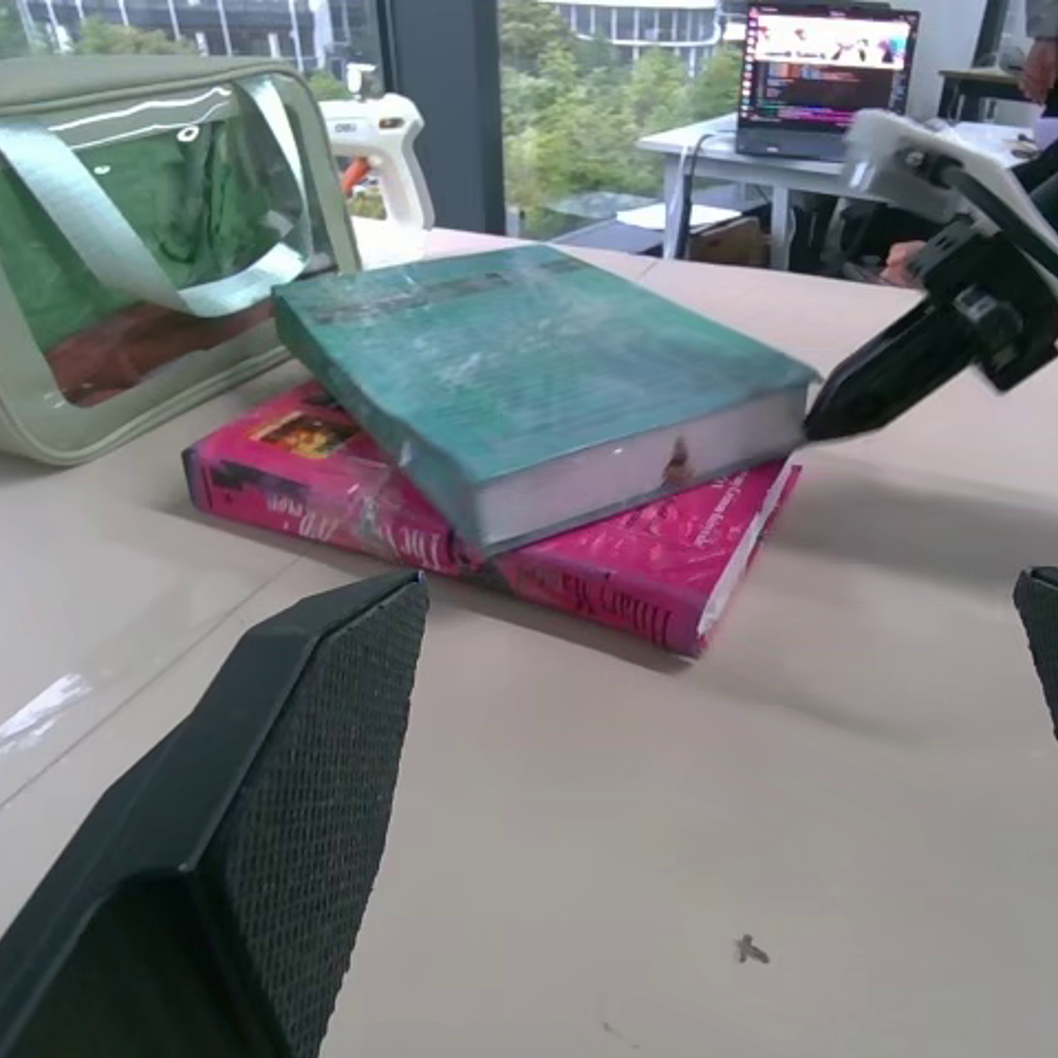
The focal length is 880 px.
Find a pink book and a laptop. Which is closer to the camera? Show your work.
Pink book: at (655, 571), depth ~ 29.9 cm
Laptop: at (823, 65), depth ~ 130.8 cm
Depths: 29.9 < 130.8
Closer: pink book
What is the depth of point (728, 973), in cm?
19.9
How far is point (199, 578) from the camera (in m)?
0.322
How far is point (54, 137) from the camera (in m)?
0.359
